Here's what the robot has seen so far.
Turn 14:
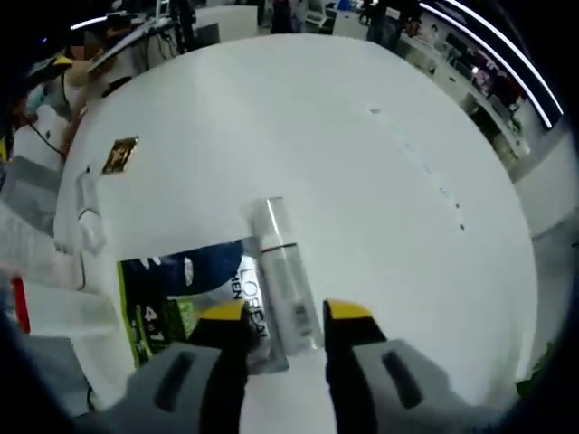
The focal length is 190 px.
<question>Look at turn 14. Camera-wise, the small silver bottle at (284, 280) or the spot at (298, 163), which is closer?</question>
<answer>small silver bottle at (284, 280)</answer>
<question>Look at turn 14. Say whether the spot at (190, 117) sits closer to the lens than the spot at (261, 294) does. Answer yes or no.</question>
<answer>no</answer>
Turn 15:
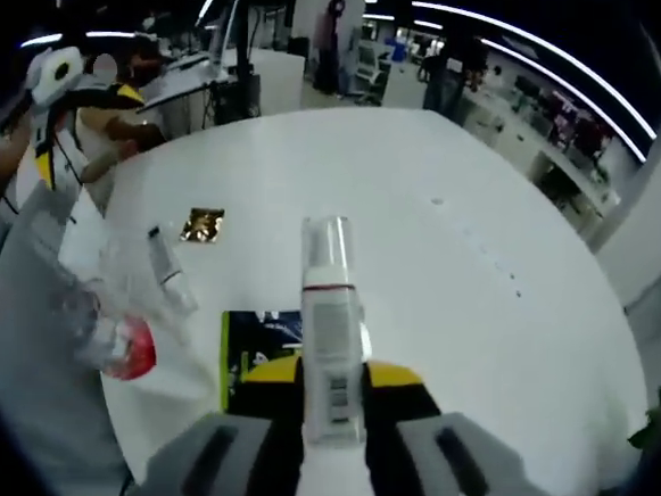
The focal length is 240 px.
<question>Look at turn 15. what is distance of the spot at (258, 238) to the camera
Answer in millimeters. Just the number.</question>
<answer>310</answer>
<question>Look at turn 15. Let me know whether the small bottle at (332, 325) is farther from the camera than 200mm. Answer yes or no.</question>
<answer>no</answer>
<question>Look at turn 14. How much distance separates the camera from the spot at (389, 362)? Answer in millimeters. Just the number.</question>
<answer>46</answer>
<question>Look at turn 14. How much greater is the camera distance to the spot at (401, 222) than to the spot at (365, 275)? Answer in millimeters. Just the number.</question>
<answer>23</answer>
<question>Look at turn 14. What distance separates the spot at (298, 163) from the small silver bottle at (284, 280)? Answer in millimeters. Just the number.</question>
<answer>123</answer>
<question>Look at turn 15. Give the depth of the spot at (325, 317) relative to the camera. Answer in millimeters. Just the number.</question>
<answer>104</answer>
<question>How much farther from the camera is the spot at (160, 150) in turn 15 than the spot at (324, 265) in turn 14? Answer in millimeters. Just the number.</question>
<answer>291</answer>
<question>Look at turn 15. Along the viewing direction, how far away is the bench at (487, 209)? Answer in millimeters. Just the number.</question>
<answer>429</answer>
